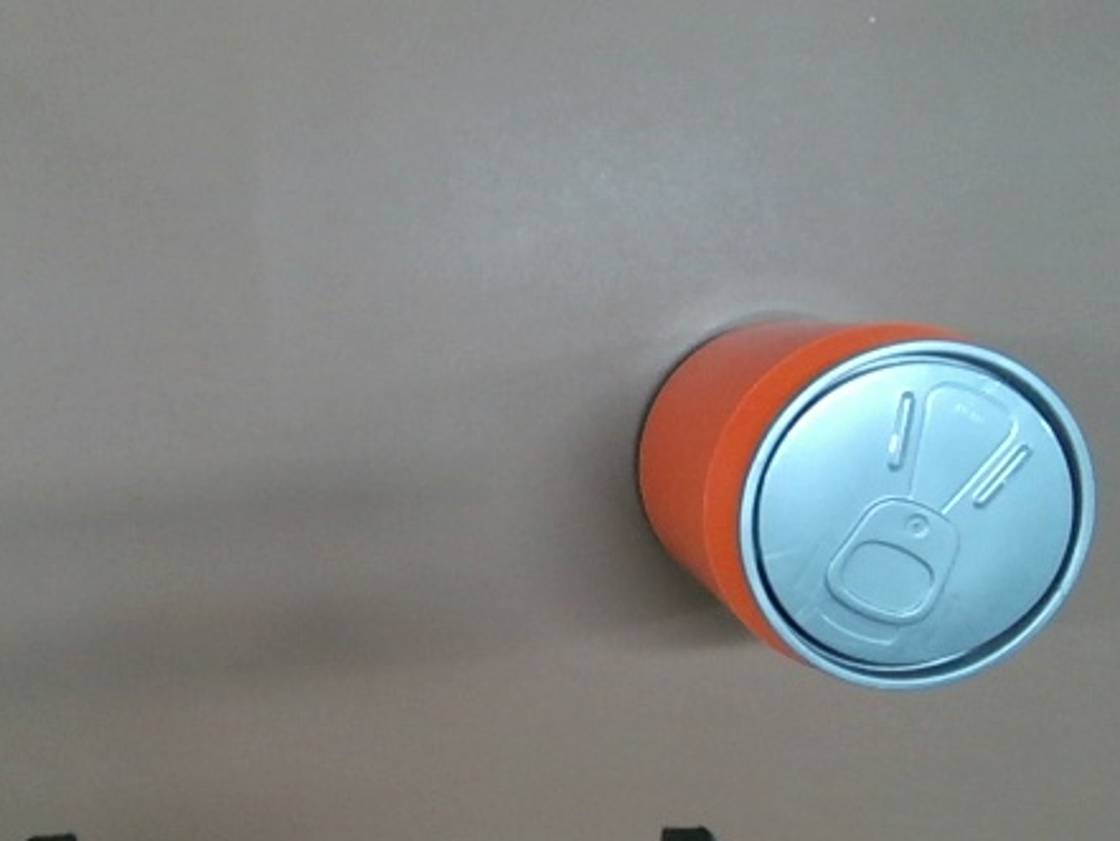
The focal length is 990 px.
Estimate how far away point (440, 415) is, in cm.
65.5
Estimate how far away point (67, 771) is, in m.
0.704
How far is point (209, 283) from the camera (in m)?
0.642
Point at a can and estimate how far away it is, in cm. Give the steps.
Location: (880, 489)
Edge pixels: (861, 681), (870, 323)
Apparent size = sqrt((870 - 861)^2 + (681 - 323)^2) = 358 px
Actual size: about 17.3 cm
Depth = focal length * actual size / apparent size = 990 * 17.3 / 358 = 47.8 cm
